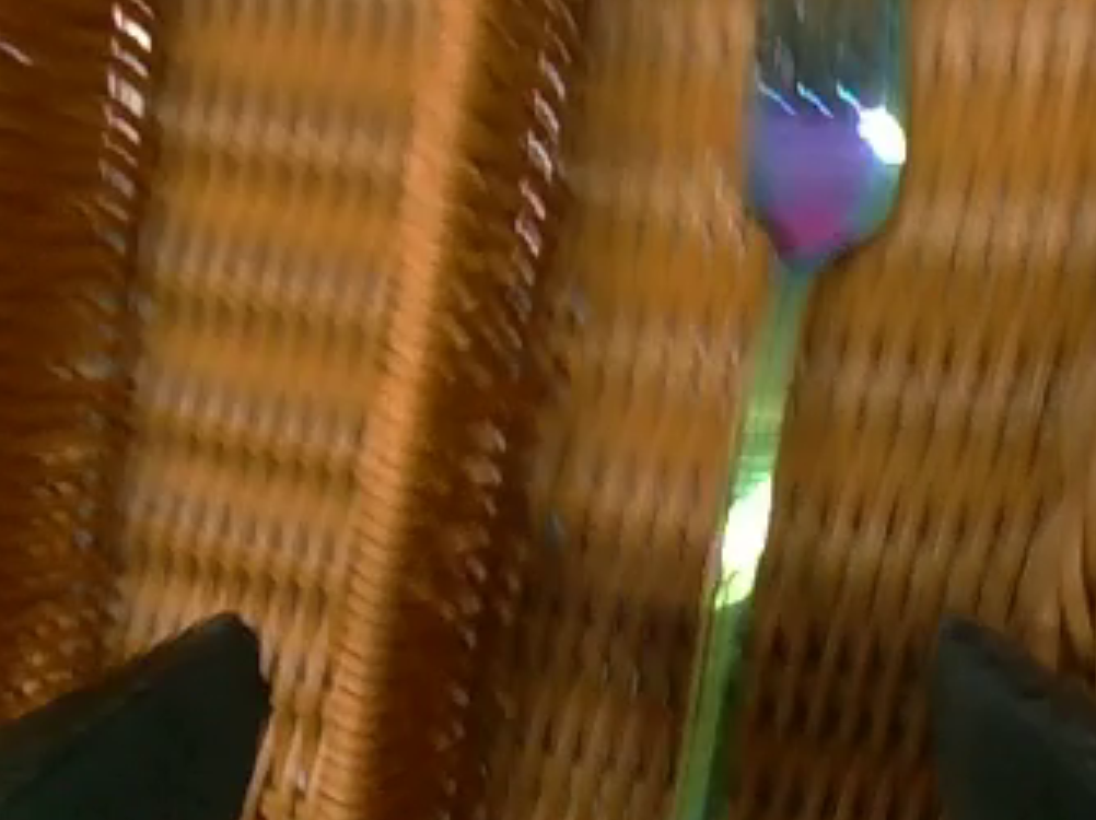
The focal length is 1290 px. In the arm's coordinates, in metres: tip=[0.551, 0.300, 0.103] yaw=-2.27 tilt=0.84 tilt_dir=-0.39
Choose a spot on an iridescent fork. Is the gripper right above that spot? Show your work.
Iridescent fork: pixel (828, 73)
Spot straight below the gripper: (742, 564)
Error right in the picture ≈ 0.014 m
Error up in the picture ≈ 0.077 m
Picture right, in the arm's axes = (cos(yaw), sin(yaw)) = (cos(-2.27), sin(-2.27)) = (-0.644, -0.765)
Picture up, in the arm's axes = (-sin(yaw), cos(yaw)) = (0.765, -0.644)
Move = error right · picture right + error up · picture up = 0.014 · (-0.644, -0.765) + 0.077 · (0.765, -0.644) = (0.050, -0.060) m
Target = tip + move = (0.551, 0.300) + (0.050, -0.060) = (0.601, 0.240) m
Length of the move = √(0.050² + (-0.060)²) = 0.078 m
Lined up (within 0.02 m)? 0.078 ≥ 0.02, so no
